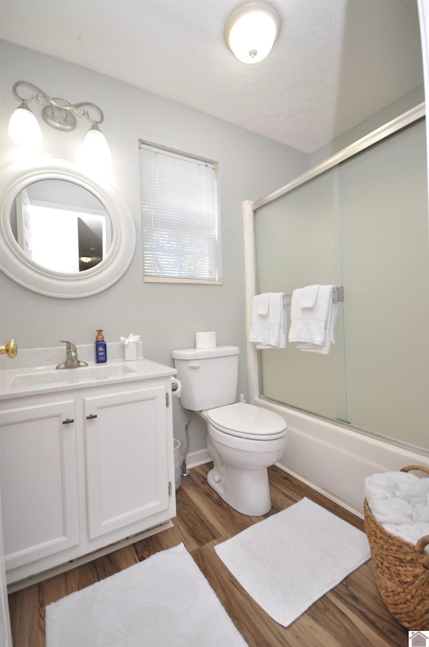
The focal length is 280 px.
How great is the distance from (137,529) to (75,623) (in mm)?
348

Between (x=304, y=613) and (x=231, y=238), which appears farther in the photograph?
(x=231, y=238)

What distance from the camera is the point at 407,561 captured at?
865 mm

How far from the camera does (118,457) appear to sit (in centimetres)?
122

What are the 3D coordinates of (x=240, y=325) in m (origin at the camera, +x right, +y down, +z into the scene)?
(0.21, 0.01, 2.21)

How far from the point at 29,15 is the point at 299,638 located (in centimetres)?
276

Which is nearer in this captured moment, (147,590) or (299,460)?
(147,590)

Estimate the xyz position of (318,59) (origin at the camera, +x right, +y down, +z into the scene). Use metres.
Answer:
(0.59, -1.51, 1.63)

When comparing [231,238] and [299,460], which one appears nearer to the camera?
[299,460]

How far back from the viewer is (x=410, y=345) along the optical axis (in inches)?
59.3

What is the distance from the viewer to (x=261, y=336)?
6.40ft

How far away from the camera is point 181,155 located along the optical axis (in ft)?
6.50

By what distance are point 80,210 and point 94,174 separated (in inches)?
9.2

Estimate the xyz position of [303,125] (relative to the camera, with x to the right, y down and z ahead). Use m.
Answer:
(0.69, -1.53, 2.20)

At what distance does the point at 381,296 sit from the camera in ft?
5.06

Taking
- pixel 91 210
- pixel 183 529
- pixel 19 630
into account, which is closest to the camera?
pixel 19 630

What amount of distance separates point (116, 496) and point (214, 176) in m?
2.08

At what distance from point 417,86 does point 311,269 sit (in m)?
1.31

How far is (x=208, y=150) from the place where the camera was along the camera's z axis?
2051 mm

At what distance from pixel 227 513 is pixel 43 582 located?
2.74 ft

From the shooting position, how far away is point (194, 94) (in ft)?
6.07

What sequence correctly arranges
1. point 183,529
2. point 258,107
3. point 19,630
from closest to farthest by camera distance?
point 19,630, point 183,529, point 258,107

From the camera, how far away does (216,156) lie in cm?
209
